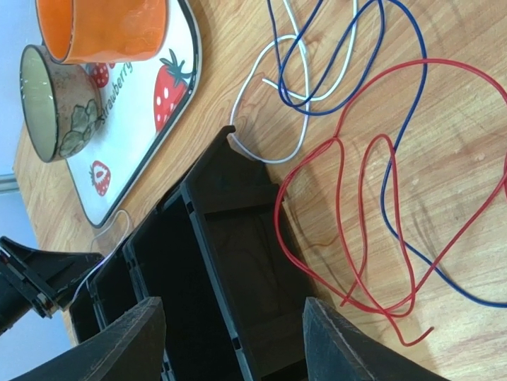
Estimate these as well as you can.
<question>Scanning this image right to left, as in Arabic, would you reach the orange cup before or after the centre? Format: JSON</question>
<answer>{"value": "after"}</answer>
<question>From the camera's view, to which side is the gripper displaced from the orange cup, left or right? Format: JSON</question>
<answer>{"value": "right"}</answer>
